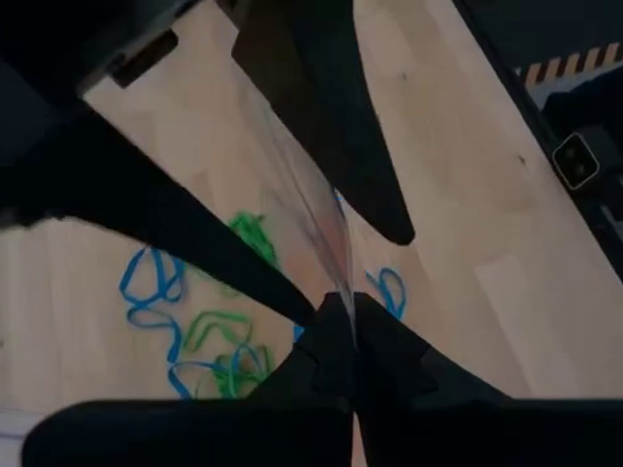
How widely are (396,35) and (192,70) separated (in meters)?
0.241

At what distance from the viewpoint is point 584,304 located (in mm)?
366

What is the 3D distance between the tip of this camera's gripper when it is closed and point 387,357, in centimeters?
3.8

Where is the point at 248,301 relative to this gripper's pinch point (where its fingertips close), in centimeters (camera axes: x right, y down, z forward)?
(-6.9, 4.3, 27.8)

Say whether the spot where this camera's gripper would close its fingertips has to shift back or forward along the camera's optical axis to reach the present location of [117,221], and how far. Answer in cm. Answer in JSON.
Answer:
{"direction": "back", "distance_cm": 2.6}

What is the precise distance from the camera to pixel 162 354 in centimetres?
37.6

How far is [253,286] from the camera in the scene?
3.91 inches

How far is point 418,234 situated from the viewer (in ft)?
1.313

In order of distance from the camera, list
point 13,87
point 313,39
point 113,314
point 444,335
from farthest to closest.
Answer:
point 113,314 → point 444,335 → point 313,39 → point 13,87

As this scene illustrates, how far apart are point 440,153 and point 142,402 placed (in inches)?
16.97

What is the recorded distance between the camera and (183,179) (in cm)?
43.8

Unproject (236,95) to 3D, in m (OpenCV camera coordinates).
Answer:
(-0.084, -0.155, 0.472)

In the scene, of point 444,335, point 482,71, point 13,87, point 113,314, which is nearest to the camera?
point 13,87

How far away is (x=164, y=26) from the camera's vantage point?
9.8 centimetres

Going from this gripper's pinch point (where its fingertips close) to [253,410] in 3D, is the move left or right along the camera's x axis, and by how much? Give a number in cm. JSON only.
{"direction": "left", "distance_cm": 1.6}

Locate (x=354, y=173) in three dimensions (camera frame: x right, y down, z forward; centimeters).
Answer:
(1.1, -1.5, 10.3)

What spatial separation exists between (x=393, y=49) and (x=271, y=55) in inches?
16.93

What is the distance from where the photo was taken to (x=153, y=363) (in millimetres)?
373

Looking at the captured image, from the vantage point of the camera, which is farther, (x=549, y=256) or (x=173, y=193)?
(x=549, y=256)

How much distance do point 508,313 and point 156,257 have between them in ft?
1.085

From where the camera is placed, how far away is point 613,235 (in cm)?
38.5

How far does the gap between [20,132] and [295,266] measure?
12.94 inches

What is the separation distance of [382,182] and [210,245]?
0.147 ft

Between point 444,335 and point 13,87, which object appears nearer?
point 13,87

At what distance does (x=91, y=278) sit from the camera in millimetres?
407

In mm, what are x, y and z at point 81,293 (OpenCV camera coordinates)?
(-220, 58, 402)

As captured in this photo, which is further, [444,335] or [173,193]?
[444,335]
